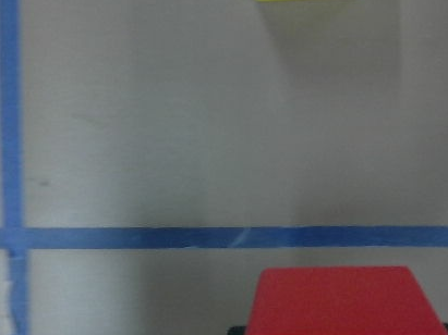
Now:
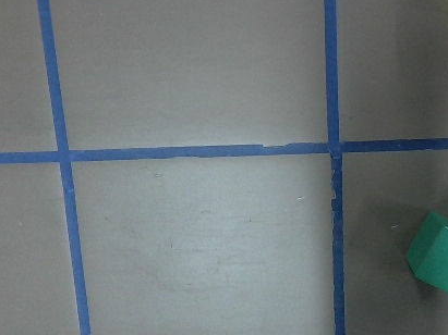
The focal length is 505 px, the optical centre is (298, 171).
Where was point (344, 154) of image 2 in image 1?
[32, 253]
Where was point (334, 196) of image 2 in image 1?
[11, 331]
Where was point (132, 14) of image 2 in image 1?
out of view
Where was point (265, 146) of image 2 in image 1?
out of view
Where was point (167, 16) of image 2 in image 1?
out of view
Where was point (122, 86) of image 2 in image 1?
out of view
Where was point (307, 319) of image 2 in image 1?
out of view
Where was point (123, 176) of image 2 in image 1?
out of view
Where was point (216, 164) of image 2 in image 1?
out of view
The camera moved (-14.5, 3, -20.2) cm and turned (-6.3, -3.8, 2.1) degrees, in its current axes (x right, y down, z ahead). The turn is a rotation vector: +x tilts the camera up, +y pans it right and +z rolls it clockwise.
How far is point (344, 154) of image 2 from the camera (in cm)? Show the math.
Same point in image 1: (32, 253)
Lens distortion: small
Without the rotation = (32, 253) rotated by (6.3, 3.8, -2.1) degrees = (78, 204)
Shift in x = 78 - 344 = -266 px
Pixels from centre = 78 - 298 = -220 px
Depth = (focal length * move right - pixels from centre * move ahead) / shift = (505 * (-14.5) - (-220) * (-20.2)) / (-266) = (-7322.5 - 4444) / (-266) = -11766.5 / (-266) = 44.2 cm
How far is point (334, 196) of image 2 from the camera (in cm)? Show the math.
Same point in image 1: (11, 331)
Lens distortion: small
Without the rotation = (11, 331) rotated by (6.3, 3.8, -2.1) degrees = (66, 277)
Shift in x = 66 - 334 = -268 px
Pixels from centre = 66 - 298 = -232 px
Depth = (focal length * move right - pixels from centre * move ahead) / shift = (505 * (-14.5) - (-232) * (-20.2)) / (-268) = (-7322.5 - 4686.4) / (-268) = -12008.9 / (-268) = 44.8 cm
